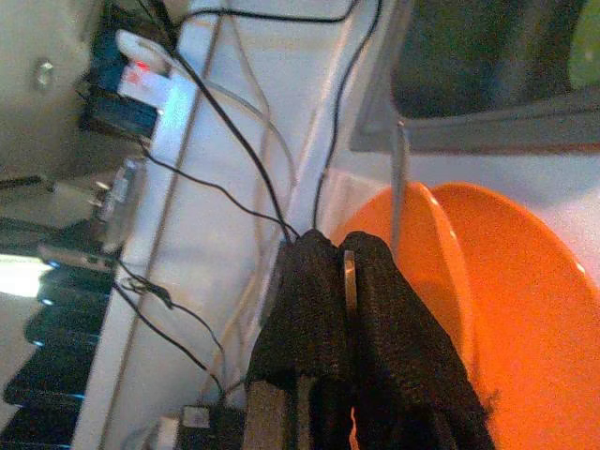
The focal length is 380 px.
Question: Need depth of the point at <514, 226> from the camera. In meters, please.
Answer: 0.202

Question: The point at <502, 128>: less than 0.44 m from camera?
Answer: Yes.

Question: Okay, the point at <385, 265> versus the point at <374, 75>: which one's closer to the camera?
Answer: point at <385, 265>

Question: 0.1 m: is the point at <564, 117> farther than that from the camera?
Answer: Yes.

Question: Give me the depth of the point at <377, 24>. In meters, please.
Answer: 0.513

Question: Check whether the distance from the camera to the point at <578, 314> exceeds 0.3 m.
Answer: No.

